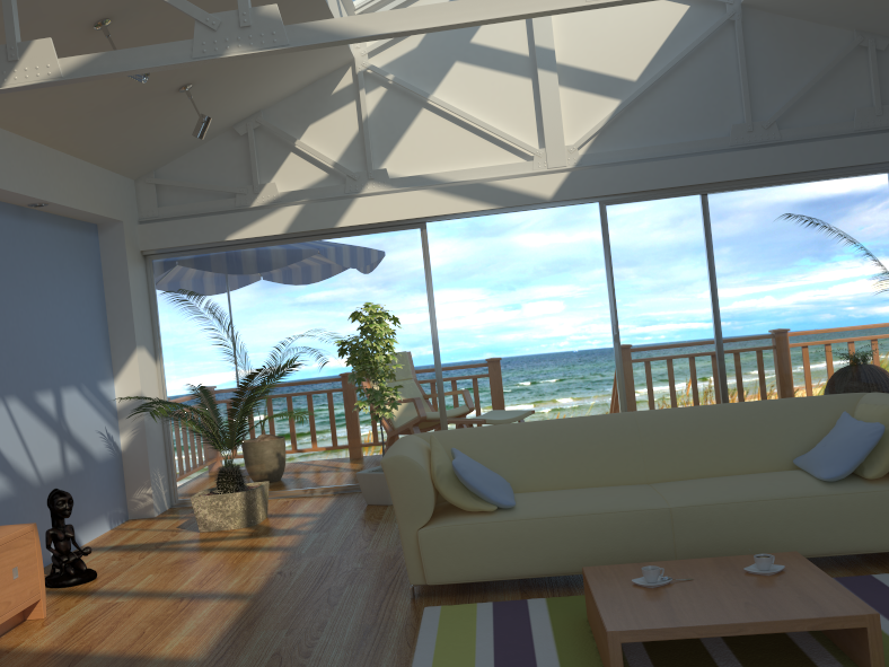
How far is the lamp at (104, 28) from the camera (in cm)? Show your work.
Edge pixels: (99, 19), (144, 83)
Real span: about 39.3 cm
Apparent span = sqrt((144 - 99)^2 + (83 - 19)^2) = 78 px
Focal length: about 1000 px
Depth = focal length * real span / apparent span = 1000 * 39.3 / 78 = 503.8 cm
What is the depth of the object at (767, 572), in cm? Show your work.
Edge pixels: (743, 568), (784, 569)
Real span: about 14.5 cm
Apparent span = sqrt((784 - 743)^2 + (569 - 568)^2) = 41 px
Depth = focal length * real span / apparent span = 1000 * 14.5 / 41 = 353.7 cm
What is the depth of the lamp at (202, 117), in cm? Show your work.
Edge pixels: (186, 83), (203, 139)
Real span: about 37.6 cm
Apparent span = sqrt((203 - 186)^2 + (139 - 83)^2) = 59 px
Depth = focal length * real span / apparent span = 1000 * 37.6 / 59 = 637.3 cm
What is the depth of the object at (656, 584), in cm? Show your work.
Edge pixels: (633, 583), (672, 581)
Real span: about 13.9 cm
Apparent span = sqrt((672 - 633)^2 + (583 - 581)^2) = 39 px
Depth = focal length * real span / apparent span = 1000 * 13.9 / 39 = 356.4 cm
